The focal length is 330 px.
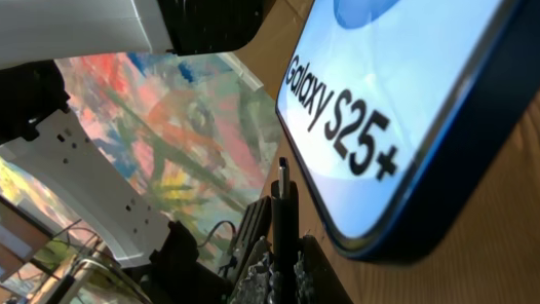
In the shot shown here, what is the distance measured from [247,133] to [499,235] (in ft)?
2.638

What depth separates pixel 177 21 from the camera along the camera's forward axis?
0.196 meters

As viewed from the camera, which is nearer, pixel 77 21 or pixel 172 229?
pixel 77 21

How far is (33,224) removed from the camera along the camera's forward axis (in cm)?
147.2

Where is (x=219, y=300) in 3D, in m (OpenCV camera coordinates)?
(-0.070, 0.204, 0.466)

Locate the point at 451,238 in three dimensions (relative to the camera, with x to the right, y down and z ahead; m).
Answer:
(0.174, 0.083, 0.316)

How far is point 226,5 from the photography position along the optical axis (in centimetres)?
18.7

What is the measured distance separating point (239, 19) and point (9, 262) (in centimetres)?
222.5

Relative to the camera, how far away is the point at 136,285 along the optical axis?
1.361 ft

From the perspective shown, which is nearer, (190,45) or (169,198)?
(190,45)

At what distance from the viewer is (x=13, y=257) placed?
1758mm

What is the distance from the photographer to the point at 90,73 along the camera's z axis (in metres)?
1.052

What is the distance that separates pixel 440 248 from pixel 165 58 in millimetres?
851

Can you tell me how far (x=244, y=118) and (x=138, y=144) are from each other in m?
0.456

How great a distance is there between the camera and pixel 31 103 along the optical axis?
30.8 centimetres

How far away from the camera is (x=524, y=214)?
0.922ft

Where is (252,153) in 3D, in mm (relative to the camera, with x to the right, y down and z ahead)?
(-57, 4, 1079)

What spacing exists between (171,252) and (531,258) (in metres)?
0.372

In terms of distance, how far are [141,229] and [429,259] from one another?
316 mm

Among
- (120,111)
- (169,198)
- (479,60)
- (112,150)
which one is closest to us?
(479,60)

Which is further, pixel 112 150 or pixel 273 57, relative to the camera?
pixel 112 150

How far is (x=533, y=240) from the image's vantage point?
0.263 metres

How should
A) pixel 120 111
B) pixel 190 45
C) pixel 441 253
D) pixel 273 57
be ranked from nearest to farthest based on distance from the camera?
pixel 190 45 → pixel 441 253 → pixel 273 57 → pixel 120 111
